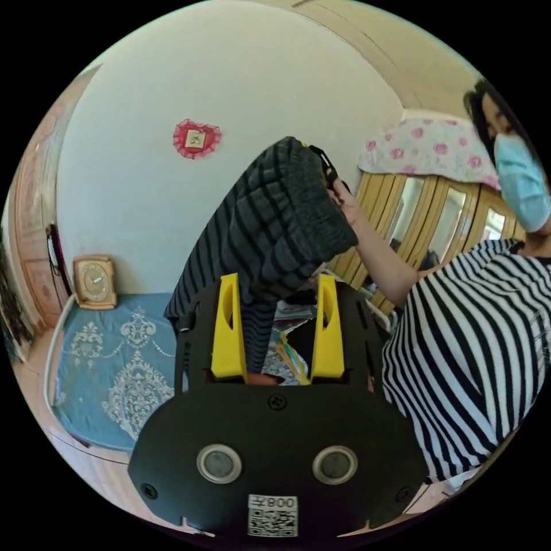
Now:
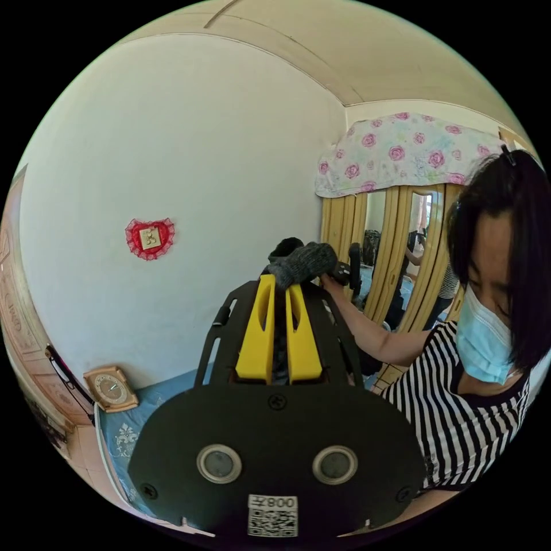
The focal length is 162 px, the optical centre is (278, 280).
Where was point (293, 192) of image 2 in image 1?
[338, 153]
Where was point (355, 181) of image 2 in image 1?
[398, 162]
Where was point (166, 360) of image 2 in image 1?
[162, 271]
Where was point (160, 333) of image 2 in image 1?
[167, 236]
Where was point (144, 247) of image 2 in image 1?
[187, 145]
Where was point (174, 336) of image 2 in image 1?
[179, 245]
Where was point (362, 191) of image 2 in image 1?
[402, 173]
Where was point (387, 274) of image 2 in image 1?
[410, 255]
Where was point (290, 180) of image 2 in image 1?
[339, 141]
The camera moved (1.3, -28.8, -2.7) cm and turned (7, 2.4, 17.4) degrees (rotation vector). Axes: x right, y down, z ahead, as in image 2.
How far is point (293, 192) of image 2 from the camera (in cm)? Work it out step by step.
Match in image 1: (338, 153)
Lens distortion: too large to triangulate
Depth ~ 116.3 cm
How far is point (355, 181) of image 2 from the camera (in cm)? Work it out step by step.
Match in image 1: (398, 162)
Lens distortion: too large to triangulate
Depth ~ 102.1 cm
